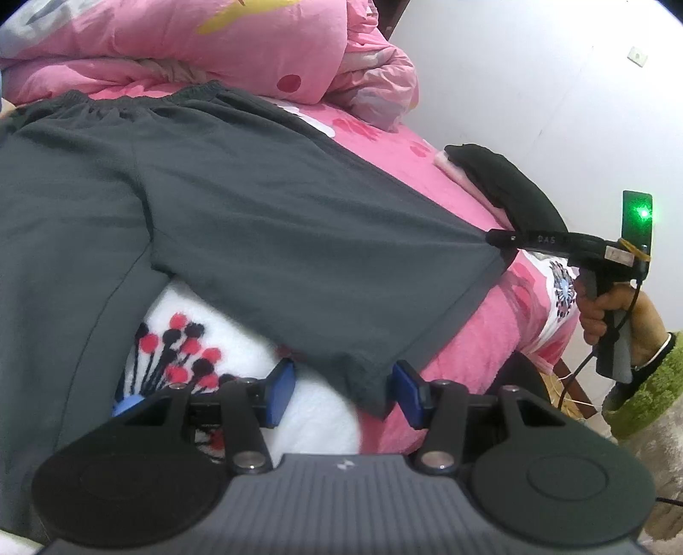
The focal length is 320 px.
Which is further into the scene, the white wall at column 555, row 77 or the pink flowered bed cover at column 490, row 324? white wall
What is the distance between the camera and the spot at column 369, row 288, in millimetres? 218
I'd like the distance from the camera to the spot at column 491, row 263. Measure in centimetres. 30.1
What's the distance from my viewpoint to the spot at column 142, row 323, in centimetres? 13.6
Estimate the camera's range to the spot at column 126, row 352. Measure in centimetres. 11.8
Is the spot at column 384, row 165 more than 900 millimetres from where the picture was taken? nope
